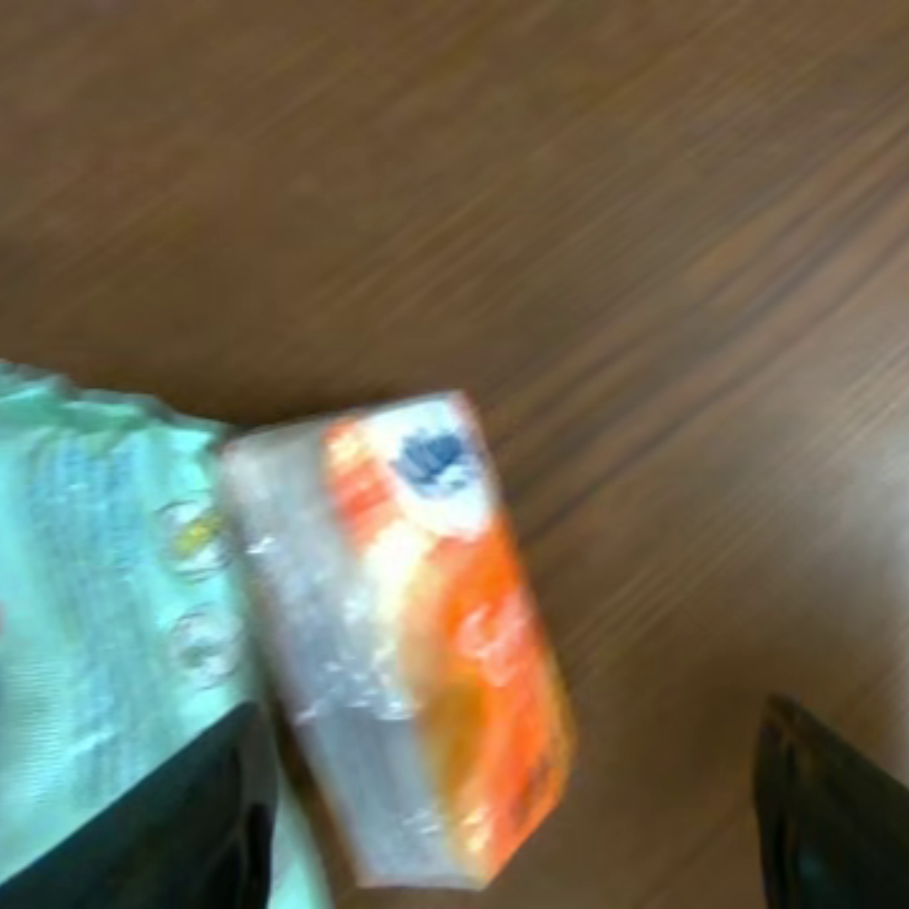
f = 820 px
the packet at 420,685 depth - 124 mm
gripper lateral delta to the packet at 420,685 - 14 mm to the left
